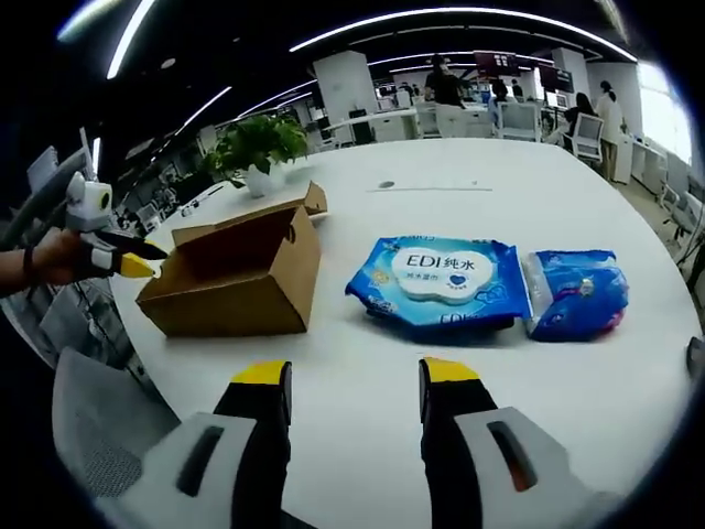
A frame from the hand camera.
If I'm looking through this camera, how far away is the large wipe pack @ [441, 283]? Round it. 8 inches
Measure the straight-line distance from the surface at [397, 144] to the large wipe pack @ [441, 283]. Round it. 34 inches
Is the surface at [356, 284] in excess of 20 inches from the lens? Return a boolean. false
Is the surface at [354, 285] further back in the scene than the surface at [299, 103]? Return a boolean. false
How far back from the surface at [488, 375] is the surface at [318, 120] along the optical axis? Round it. 190 inches
